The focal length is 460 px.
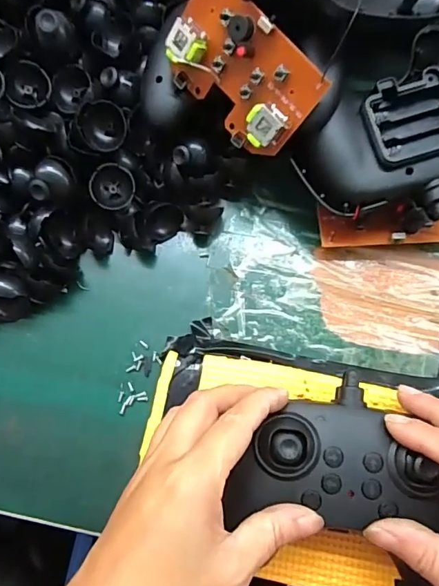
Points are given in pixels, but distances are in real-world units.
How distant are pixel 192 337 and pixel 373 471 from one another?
13.1 centimetres

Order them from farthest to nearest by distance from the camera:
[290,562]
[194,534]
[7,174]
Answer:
1. [7,174]
2. [290,562]
3. [194,534]

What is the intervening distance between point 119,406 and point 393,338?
0.181 m

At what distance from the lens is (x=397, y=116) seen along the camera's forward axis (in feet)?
0.928

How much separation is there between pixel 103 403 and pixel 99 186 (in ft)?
0.453

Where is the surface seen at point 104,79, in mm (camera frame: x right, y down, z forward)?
(-74, -133, 302)

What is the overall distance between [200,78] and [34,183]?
0.381 feet

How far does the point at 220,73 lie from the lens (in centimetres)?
27.8

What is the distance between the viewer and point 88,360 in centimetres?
29.6

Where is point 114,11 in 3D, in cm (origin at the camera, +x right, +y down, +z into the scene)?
(-6.9, -18.2, 31.7)

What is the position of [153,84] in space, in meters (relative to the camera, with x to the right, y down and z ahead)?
(-0.041, -0.126, 0.295)

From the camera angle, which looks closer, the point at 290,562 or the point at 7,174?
the point at 290,562

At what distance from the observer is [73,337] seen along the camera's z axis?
0.301m

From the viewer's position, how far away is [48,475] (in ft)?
0.903

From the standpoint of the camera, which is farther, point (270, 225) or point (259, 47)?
point (270, 225)

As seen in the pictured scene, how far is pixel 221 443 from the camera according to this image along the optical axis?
0.657 ft

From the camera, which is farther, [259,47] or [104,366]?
[104,366]

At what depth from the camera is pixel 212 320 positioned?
300mm

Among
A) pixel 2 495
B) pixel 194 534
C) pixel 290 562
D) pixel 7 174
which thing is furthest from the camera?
pixel 7 174

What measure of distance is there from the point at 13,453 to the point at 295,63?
28.3cm

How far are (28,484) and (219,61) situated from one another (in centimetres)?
27.8

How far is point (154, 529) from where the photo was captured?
17.7cm

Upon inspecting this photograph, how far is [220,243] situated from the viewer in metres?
0.316
